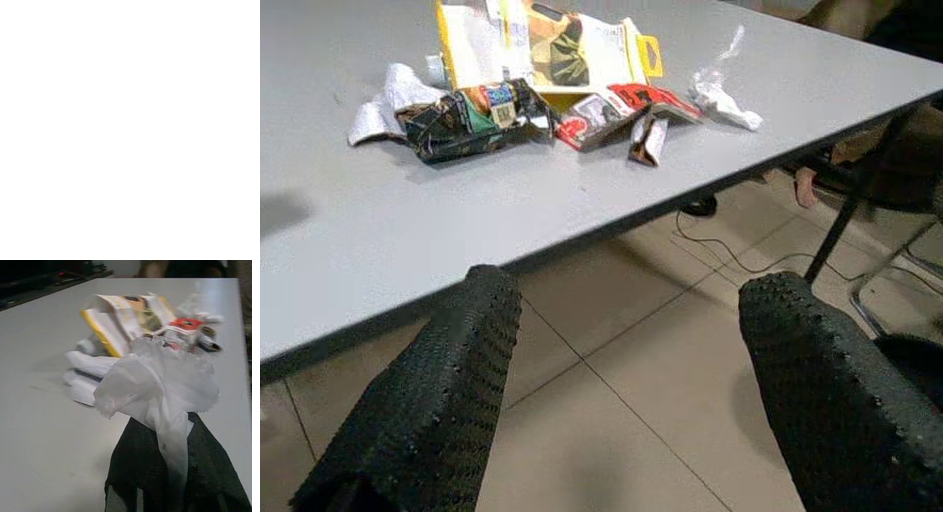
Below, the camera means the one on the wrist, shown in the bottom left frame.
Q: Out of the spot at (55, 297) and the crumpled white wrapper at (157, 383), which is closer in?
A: the crumpled white wrapper at (157, 383)
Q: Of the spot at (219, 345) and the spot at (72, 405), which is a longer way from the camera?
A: the spot at (219, 345)
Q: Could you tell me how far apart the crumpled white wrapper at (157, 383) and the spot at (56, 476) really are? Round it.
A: 0.16 metres
